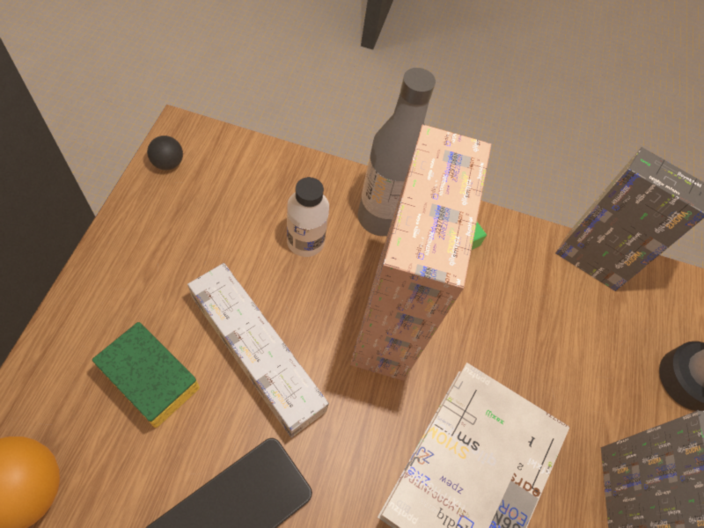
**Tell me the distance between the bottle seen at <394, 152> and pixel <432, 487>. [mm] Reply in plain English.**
Just about 331 mm.

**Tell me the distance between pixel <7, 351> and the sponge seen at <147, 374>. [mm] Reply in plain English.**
Just about 606 mm.

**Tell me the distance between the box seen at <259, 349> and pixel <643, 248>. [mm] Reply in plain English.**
Just about 436 mm.

